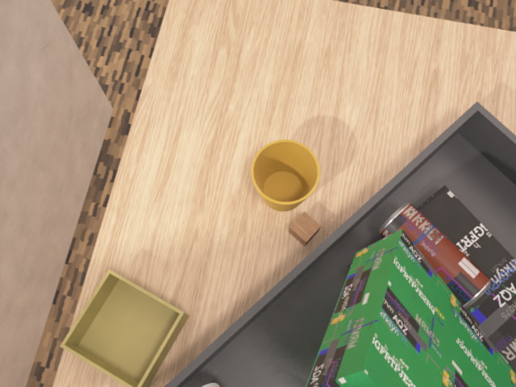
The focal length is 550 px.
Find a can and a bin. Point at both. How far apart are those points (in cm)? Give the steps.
Can: at (439, 254), depth: about 63.1 cm
Bin: at (125, 331), depth: about 68.5 cm
Gap in the image plane: about 39.1 cm
Depth gap = 68.5 - 63.1 = 5.4 cm
Straight-line distance = sqrt(gap in the image plane^2 + depth gap^2) = sqrt(39.1^2 + 5.4^2) = 39.5 cm
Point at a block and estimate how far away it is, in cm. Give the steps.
Location: (304, 228)
Edges: (295, 238), (313, 218)
Size in the image = sqrt((313 - 295)^2 + (238 - 218)^2) = 27 px
True size: about 3.4 cm
Distance from the camera = focal length * true size / size in the image = 550 * 3.4 / 27 = 69.3 cm
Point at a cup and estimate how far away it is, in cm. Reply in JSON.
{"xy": [285, 173], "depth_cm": 74.6}
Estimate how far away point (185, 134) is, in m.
0.768
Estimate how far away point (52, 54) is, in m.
1.061
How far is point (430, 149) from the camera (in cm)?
67.9
